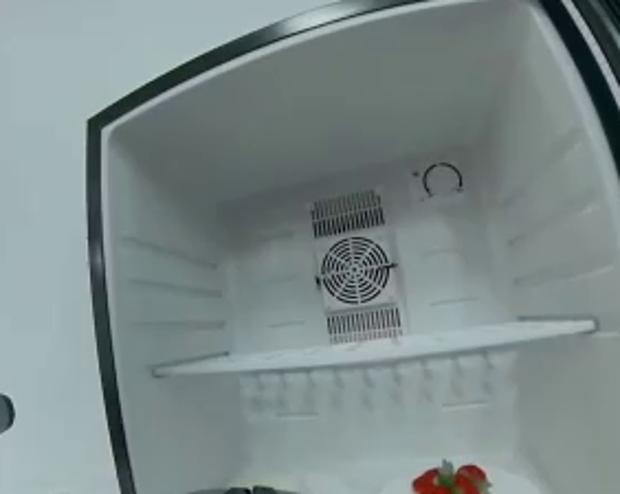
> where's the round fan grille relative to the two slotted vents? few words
between them, one above and one below
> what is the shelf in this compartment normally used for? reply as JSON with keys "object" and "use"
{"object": "shelf", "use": "holding food and drinks inside the fridge"}
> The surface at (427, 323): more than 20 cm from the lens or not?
yep
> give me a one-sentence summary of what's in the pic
The inside of a nearly empty white mini fridge with a dark door seal, a single shelf, a fan grille with vents on the back wall, and something red with a green top at the bottom edge.
